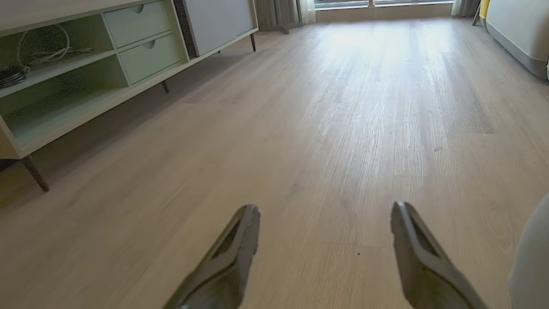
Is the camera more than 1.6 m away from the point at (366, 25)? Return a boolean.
True
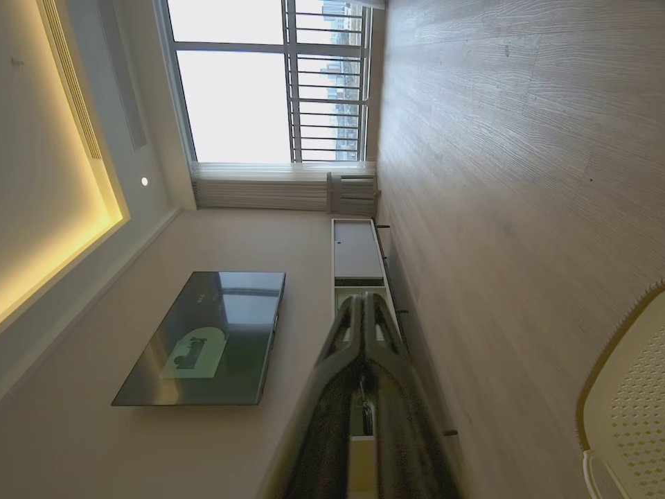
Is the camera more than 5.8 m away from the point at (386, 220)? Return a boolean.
False
